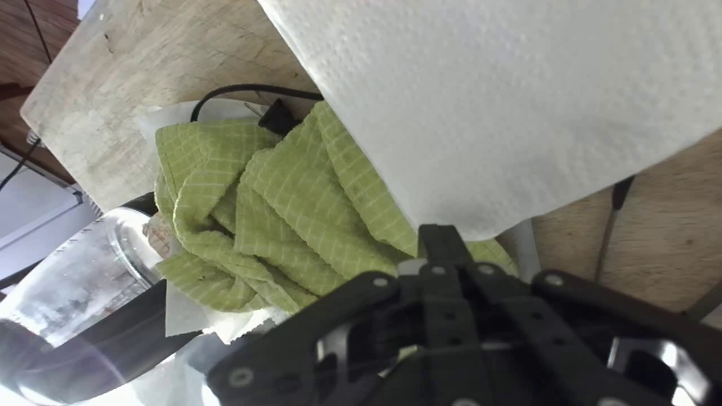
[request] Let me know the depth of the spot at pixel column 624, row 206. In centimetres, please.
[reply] About 26.3 cm
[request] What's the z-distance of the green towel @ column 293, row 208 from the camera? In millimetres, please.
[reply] About 299 mm
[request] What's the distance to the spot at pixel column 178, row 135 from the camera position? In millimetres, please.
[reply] About 353 mm
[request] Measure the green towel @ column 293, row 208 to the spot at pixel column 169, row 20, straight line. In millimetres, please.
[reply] About 199 mm
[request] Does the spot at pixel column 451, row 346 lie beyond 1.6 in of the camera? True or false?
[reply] True
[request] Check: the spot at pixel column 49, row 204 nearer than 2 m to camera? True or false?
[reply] False
